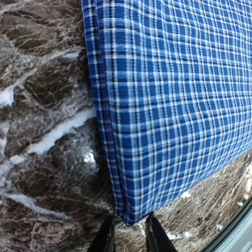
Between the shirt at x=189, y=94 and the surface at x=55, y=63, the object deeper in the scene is the shirt at x=189, y=94.
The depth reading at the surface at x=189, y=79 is nine centimetres.
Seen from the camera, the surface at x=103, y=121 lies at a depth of eight centimetres.
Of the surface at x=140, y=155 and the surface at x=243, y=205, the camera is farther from the surface at x=243, y=205.
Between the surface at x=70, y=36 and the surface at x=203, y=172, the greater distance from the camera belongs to the surface at x=203, y=172.
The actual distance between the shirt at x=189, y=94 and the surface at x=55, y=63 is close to seven centimetres.
